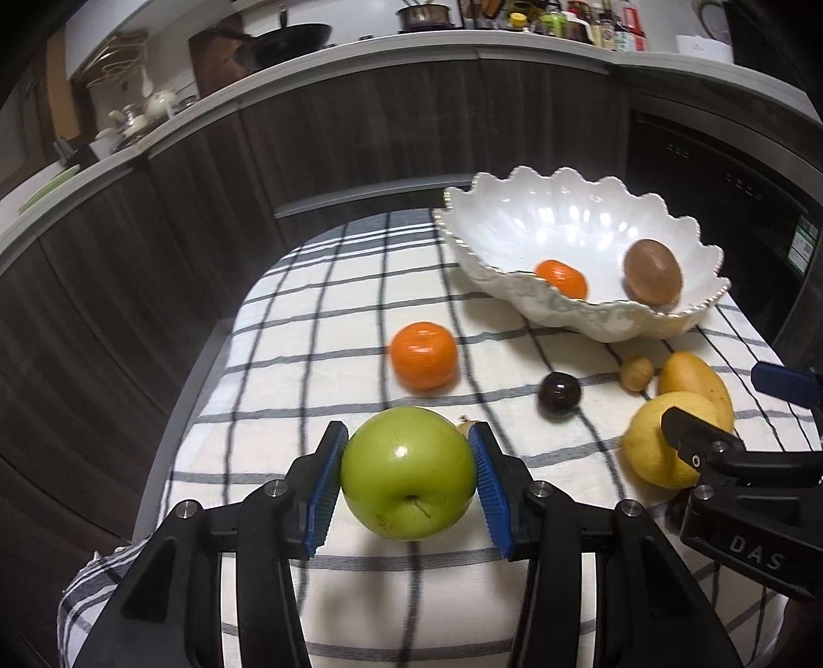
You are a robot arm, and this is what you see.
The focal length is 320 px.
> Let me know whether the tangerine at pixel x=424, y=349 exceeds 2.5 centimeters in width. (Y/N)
Y.
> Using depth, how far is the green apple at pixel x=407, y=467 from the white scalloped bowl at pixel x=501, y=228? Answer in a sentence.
It comes to 31.3 centimeters.
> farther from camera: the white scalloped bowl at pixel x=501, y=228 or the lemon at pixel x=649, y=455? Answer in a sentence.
That would be the white scalloped bowl.
